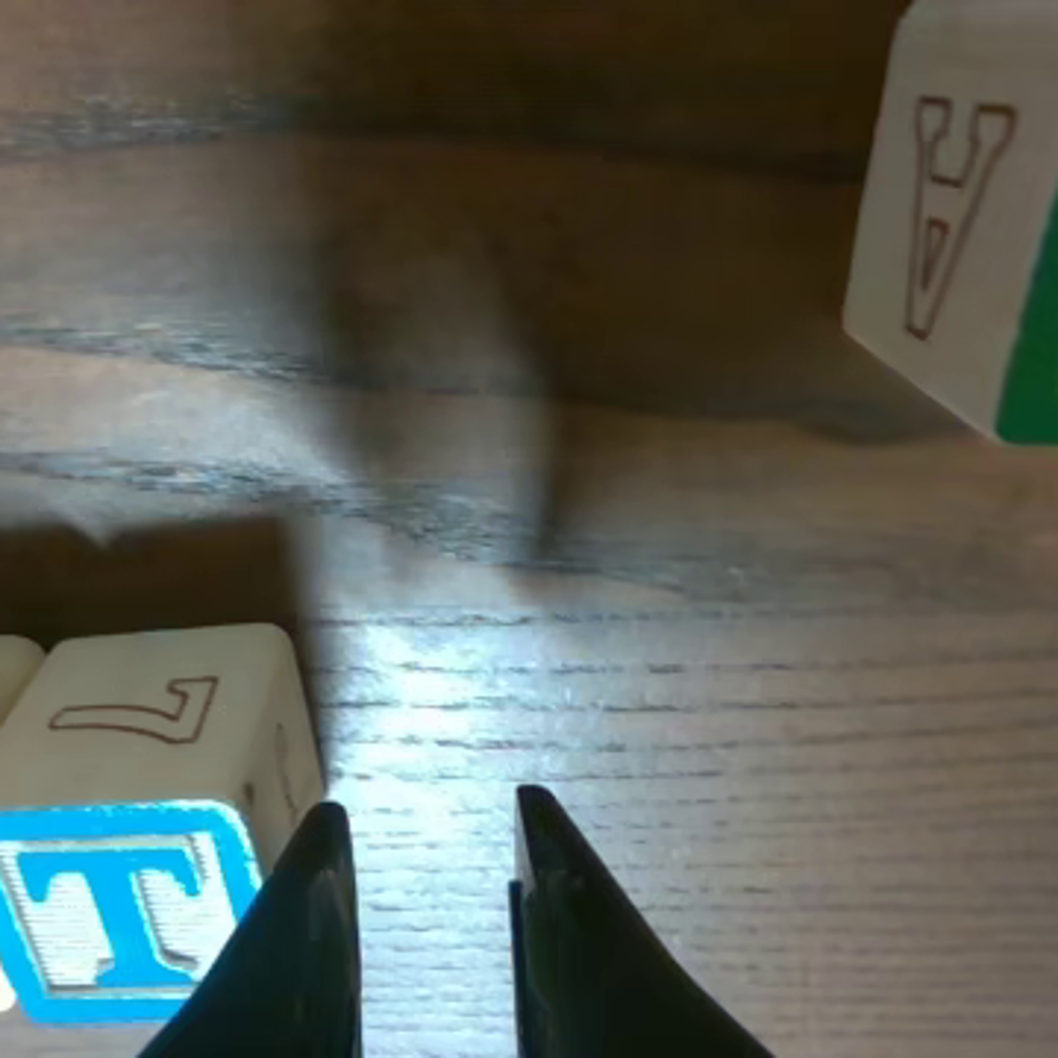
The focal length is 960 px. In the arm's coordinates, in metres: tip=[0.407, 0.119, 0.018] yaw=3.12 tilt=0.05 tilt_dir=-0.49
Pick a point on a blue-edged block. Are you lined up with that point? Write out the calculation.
Blue-edged block: at (110, 886)
Going straight down, the gripper lands at: (414, 716)
Error right in the image ≈ -0.028 m
Error up in the image ≈ 0.000 m
Image right, in the arm's axes = (cos(yaw), sin(yaw)) = (cos(3.12), sin(3.12)) = (-1.000, 0.022)
Image up, in the arm's axes = (-sin(yaw), cos(yaw)) = (-0.022, -1.000)
Move = error right × image right + error up × image up = -0.028 × (-1.000, 0.022) + 0.000 × (-0.022, -1.000) = (0.028, -0.001) m
Target = tip + move = (0.407, 0.119) + (0.028, -0.001) = (0.435, 0.118) m
Length of the move = √(0.028² + (-0.001)²) = 0.028 m
Lined up (within 0.02 m)? 0.028 ≥ 0.02, so no
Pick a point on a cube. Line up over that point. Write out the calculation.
Cube: at (142, 789)
Going straight down, the gripper lands at: (414, 716)
Error right in the image ≈ -0.024 m
Error up in the image ≈ 0.010 m, after correcting for the viewing angle (in raw pixels, the point is below the landing spot)
Image right, in the arm's axes = (cos(yaw), sin(yaw)) = (cos(3.12), sin(3.12)) = (-1.000, 0.022)
Image up, in the arm's axes = (-sin(yaw), cos(yaw)) = (-0.022, -1.000)
Move = error right × image right + error up × image up = -0.024 × (-1.000, 0.022) + 0.010 × (-0.022, -1.000) = (0.024, -0.011) m
Target = tip + move = (0.407, 0.119) + (0.024, -0.011) = (0.431, 0.108) m
Length of the move = √(0.024² + (-0.011)²) = 0.026 m
Lined up already (within 0.02 m)? 0.026 ≥ 0.02, so no
